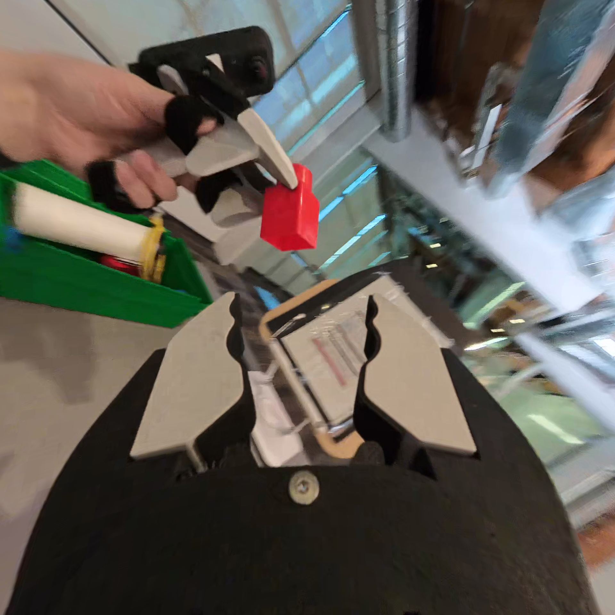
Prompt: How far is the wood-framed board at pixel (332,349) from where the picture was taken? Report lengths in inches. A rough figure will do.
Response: About 22 in from the camera.

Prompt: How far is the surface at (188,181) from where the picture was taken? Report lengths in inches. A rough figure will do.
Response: About 9 in from the camera.

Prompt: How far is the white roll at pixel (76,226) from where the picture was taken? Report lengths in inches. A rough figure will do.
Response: About 16 in from the camera.

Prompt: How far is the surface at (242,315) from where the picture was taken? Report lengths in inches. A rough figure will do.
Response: About 116 in from the camera.

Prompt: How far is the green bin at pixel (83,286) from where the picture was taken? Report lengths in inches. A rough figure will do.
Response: About 14 in from the camera.

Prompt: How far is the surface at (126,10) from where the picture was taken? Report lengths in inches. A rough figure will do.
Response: About 71 in from the camera.

